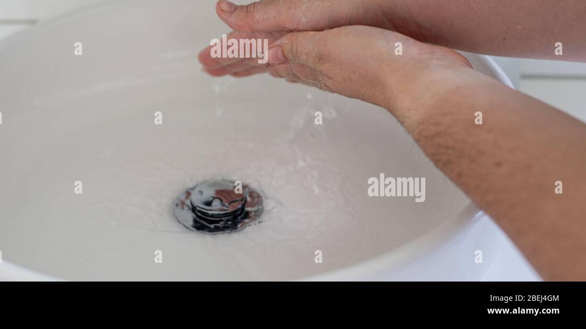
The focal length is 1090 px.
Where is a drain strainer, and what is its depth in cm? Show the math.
Position in the image: (218, 206)
Edges: (174, 209), (262, 204)
Size in the image = √((262 - 174)² + (209 - 204)²) = 88 px
Real size ≈ 5.9 cm
Depth = focal length · real size / size in the image = 1090 · 5.9 / 88 = 73.1 cm
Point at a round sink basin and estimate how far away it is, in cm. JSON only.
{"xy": [158, 141], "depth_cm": 79.5}
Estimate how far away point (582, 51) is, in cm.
69.0
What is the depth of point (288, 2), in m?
0.732
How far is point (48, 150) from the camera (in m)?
0.784
